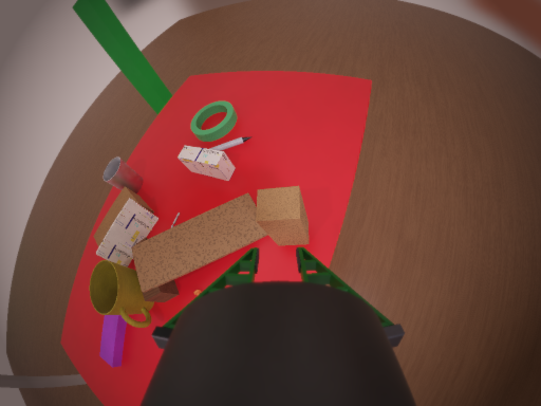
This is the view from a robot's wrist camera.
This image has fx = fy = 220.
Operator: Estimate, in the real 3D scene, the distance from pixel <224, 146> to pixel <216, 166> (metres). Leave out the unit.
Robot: 0.084
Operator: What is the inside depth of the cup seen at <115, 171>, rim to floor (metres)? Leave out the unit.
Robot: 0.077
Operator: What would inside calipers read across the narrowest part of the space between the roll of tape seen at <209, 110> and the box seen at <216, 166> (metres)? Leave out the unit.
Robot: 0.048
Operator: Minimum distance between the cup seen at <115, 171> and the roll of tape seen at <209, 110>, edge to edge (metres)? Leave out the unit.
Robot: 0.161
